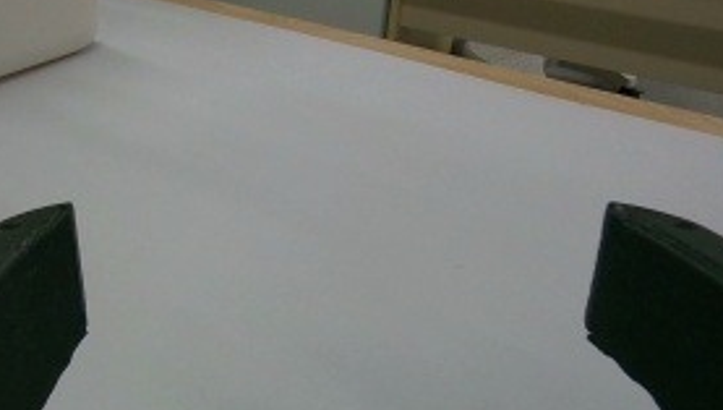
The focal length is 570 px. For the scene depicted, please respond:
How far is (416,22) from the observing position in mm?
1536

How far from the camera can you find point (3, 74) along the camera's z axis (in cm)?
35.3

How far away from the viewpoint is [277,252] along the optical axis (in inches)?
9.54

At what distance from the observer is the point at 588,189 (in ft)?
1.032

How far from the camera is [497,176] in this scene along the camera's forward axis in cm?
31.6

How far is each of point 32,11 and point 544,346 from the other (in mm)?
365

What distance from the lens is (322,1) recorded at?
155.2cm

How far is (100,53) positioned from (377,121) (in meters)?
0.226

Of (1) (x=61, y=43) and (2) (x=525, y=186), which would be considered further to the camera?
(1) (x=61, y=43)

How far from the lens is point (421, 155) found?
0.328 metres

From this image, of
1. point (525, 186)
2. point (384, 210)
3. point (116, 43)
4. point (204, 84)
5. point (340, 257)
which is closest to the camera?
point (340, 257)

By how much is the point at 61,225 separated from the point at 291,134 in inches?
10.06

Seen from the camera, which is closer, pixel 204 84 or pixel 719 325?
pixel 719 325

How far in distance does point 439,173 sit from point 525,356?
0.125 metres

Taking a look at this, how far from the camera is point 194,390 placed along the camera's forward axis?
0.179 m

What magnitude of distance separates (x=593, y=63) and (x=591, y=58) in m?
0.014

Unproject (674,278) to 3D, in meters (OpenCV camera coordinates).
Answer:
(0.040, 0.009, 0.079)

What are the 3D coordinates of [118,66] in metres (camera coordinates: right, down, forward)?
(-0.179, -0.102, 0.397)

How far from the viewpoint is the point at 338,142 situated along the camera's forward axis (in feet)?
1.084

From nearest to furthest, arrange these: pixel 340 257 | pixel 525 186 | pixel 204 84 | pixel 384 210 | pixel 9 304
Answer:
1. pixel 9 304
2. pixel 340 257
3. pixel 384 210
4. pixel 525 186
5. pixel 204 84

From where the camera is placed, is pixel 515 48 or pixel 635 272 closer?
pixel 635 272

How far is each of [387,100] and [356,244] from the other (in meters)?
0.161

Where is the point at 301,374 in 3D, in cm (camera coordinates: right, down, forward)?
(-2.1, 5.7, 19.1)
